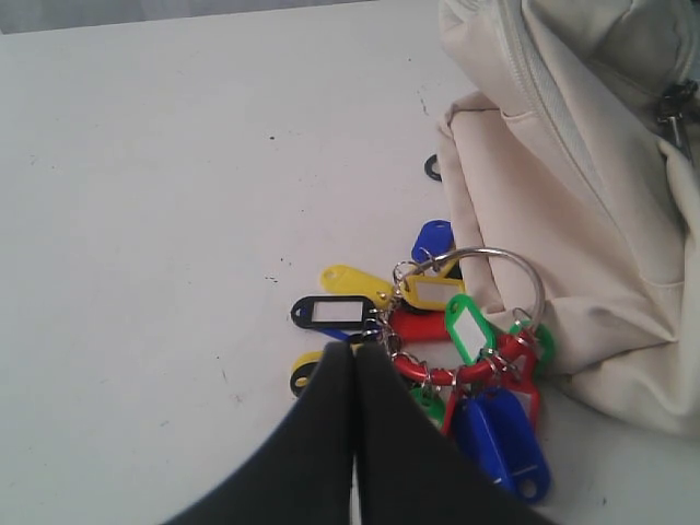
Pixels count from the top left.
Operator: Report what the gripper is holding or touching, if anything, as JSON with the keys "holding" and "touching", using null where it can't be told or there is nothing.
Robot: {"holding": null, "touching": null}
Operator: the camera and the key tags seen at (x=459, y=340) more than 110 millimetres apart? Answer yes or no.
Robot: Yes.
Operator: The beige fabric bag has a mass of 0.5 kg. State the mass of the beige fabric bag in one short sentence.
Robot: The beige fabric bag has a mass of 0.5 kg.
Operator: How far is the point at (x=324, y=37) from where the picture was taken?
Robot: 591 millimetres.
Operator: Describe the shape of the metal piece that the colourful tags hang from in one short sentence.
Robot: It is a round ring.
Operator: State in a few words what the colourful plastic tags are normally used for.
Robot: Labelling keys
